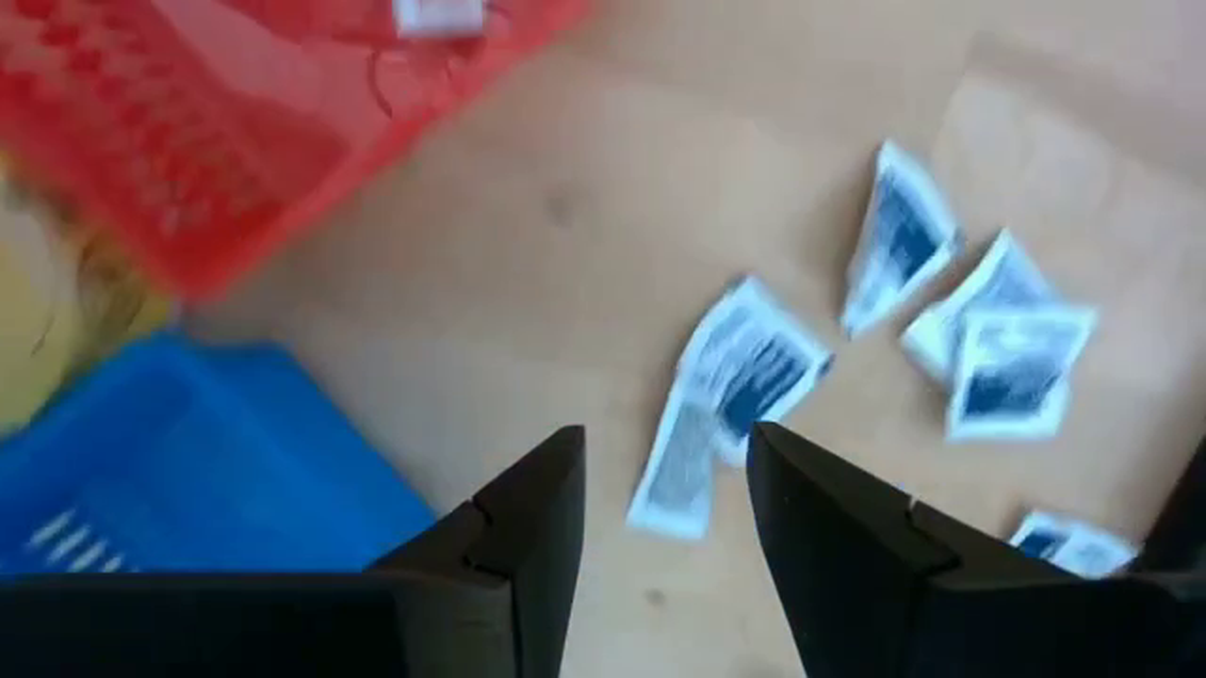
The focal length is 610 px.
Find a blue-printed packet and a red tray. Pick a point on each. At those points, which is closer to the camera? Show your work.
Blue-printed packet: pixel (735, 385), depth ≈ 21.1 cm
Red tray: pixel (210, 132), depth ≈ 17.0 cm
Depths: 17.0 < 21.1
Closer: red tray
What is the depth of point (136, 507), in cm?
20.2
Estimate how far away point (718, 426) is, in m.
0.21
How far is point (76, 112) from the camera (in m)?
0.14
